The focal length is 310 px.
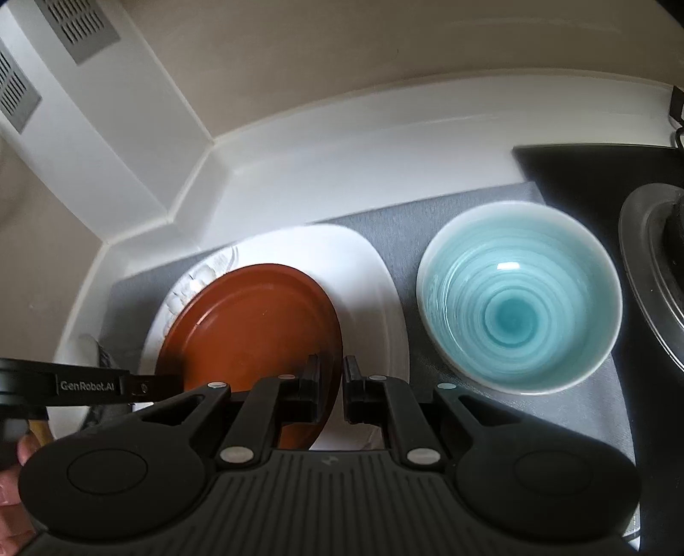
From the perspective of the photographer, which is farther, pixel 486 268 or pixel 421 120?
pixel 421 120

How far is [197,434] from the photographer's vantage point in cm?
6.3

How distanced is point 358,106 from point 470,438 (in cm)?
36.0

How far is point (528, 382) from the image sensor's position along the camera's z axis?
14.6 centimetres

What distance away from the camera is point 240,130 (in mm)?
371

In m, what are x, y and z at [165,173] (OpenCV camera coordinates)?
(-0.192, -0.132, 0.314)

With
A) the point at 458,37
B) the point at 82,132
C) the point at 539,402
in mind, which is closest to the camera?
the point at 539,402

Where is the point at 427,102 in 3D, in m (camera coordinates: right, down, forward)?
(0.108, -0.211, 0.309)

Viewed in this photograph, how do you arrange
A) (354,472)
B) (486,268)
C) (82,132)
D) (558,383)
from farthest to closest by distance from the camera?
(82,132) > (486,268) > (558,383) > (354,472)

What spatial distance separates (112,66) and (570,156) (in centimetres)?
48.8

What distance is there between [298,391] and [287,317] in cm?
9.4

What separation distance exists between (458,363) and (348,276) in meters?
0.10

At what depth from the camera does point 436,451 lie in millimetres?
58

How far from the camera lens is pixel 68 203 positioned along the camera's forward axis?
0.29 meters

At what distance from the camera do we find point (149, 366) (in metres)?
0.21

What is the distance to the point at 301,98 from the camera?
33.5cm

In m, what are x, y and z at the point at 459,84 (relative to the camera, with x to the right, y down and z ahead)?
(0.141, -0.227, 0.284)

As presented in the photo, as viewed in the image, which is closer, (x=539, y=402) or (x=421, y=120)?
(x=539, y=402)

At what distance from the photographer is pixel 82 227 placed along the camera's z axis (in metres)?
0.33

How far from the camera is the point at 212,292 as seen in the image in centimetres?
20.8

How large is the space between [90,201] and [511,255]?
436 mm

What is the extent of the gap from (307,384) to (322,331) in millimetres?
77

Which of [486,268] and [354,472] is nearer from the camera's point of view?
[354,472]
